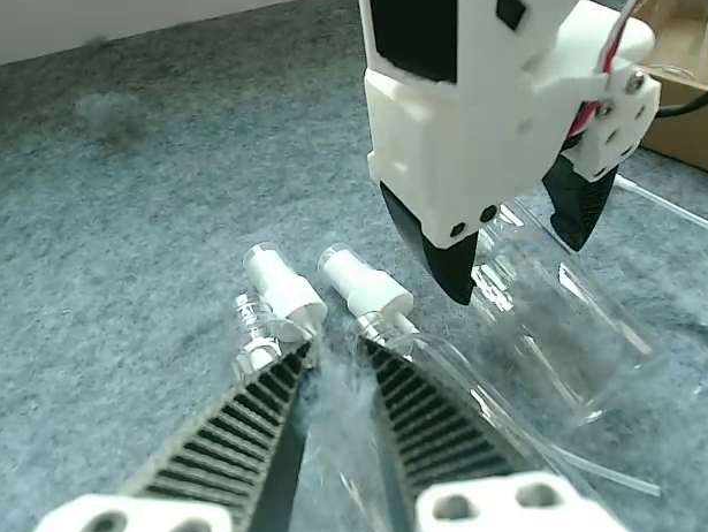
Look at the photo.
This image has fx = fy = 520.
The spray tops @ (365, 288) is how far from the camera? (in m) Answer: approx. 0.213 m
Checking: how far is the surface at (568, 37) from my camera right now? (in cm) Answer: approx. 12.3 cm
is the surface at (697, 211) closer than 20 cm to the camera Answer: no
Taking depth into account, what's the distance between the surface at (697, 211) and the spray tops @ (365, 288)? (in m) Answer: approx. 0.167 m
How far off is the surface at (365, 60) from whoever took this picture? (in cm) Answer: approx. 35.2 cm
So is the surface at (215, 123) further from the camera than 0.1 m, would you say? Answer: yes
